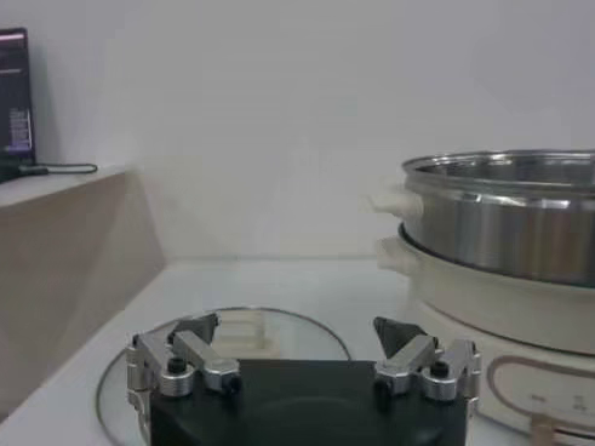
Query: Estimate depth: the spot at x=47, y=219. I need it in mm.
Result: Close to 817 mm.
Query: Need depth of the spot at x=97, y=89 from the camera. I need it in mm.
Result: Roughly 766 mm from the viewpoint.
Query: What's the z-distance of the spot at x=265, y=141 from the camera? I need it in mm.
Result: Roughly 761 mm from the viewpoint.
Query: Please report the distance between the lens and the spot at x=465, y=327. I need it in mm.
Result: Close to 359 mm.
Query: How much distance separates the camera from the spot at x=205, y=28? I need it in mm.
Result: Its depth is about 732 mm.
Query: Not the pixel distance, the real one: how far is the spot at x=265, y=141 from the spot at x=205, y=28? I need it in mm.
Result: About 232 mm.
